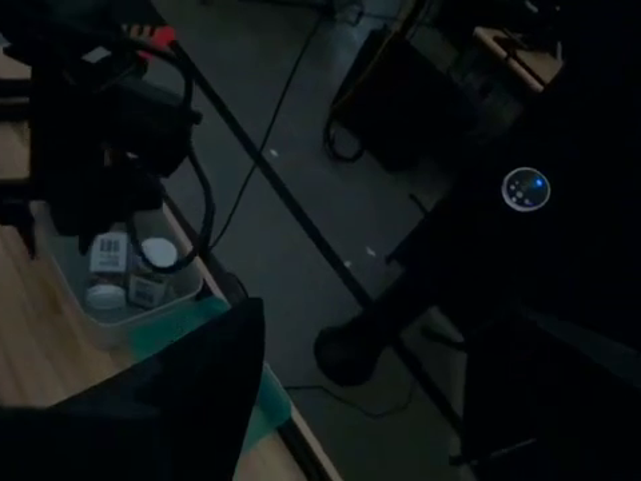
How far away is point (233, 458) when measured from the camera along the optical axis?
0.09 metres

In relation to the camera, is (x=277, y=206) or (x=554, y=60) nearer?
(x=277, y=206)

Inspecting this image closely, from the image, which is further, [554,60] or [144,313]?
[554,60]

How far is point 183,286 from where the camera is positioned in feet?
1.87

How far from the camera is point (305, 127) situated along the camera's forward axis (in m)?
2.55

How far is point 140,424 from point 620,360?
0.07 m

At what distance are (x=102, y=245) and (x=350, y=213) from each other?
176.3 centimetres

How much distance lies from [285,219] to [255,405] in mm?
1490

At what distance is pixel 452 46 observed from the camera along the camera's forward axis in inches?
105.91

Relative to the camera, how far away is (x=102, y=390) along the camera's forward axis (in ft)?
0.21

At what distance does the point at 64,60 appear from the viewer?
13.39 inches

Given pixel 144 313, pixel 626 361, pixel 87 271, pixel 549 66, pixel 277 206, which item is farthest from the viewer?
pixel 549 66

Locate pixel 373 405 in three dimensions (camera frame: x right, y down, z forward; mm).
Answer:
(202, 627, 1636)

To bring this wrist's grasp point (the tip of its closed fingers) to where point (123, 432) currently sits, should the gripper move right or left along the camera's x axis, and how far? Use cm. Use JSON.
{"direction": "left", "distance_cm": 4.0}

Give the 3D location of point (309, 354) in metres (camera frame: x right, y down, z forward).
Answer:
(-0.040, 0.433, 1.654)

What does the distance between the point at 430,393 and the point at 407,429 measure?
0.645 feet

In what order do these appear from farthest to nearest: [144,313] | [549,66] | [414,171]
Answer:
[414,171] → [549,66] → [144,313]

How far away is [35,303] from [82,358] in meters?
0.09

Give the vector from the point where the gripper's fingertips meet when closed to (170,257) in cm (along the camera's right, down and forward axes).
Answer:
(-19.9, 0.1, 43.0)

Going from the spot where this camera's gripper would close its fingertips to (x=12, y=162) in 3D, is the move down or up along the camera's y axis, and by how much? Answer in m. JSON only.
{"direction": "up", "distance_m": 0.132}

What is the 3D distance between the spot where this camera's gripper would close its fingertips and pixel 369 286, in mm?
1912

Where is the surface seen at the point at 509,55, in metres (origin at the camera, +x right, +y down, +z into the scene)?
(0.969, -0.948, 2.161)

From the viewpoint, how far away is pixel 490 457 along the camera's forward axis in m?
1.52

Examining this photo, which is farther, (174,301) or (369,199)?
(369,199)

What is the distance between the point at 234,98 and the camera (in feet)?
7.97

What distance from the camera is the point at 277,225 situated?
2.00 meters

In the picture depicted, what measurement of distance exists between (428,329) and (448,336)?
0.11m
